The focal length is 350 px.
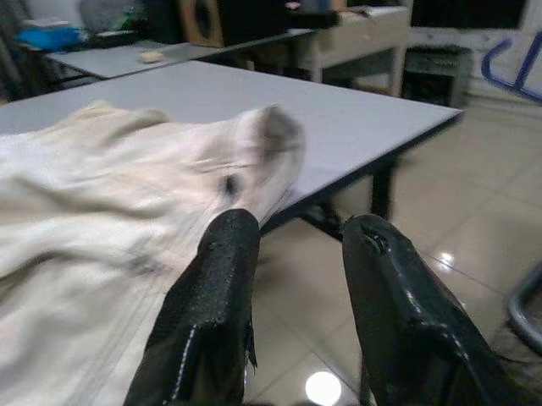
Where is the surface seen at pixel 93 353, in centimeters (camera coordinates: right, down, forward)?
(-10.4, 8.6, 19.8)

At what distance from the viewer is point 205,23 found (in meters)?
0.982

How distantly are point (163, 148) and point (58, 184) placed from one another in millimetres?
92

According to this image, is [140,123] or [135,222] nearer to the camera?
[135,222]

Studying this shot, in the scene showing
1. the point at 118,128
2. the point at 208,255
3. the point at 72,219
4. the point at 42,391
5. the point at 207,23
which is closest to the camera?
the point at 208,255

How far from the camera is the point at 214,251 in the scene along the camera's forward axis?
7.3 centimetres

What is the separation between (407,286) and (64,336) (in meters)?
0.206

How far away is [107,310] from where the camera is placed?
0.210m

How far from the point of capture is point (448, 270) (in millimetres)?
1090

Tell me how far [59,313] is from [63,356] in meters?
0.025

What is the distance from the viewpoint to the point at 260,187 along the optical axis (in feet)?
0.863

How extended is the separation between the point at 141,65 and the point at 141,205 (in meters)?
0.791

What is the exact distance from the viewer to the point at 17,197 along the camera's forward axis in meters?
0.262

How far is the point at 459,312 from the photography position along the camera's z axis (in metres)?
0.062

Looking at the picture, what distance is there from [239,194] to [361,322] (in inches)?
7.29

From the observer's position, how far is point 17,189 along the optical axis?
265 mm

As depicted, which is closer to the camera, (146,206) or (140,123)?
(146,206)

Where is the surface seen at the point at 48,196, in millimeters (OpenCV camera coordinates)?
(-175, -6, 266)

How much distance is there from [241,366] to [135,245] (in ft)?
0.609

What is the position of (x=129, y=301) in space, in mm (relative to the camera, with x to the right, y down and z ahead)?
(-91, 60, 215)

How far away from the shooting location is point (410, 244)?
7.7 cm

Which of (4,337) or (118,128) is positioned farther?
(118,128)

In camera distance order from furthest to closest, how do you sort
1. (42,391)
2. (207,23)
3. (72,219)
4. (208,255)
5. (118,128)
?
(207,23)
(118,128)
(72,219)
(42,391)
(208,255)
